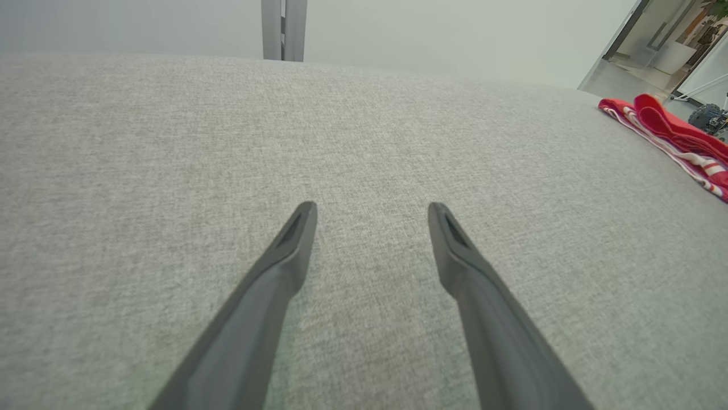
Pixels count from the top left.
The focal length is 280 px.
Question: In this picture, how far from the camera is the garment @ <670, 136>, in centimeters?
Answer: ~29.6 cm

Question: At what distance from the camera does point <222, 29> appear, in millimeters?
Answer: ~463 mm

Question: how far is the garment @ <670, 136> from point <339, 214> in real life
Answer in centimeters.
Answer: ~40.7 cm

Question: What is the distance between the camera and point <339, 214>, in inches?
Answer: ~4.9 in

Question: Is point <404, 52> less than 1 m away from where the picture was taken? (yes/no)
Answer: yes

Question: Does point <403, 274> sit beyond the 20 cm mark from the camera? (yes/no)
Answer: no

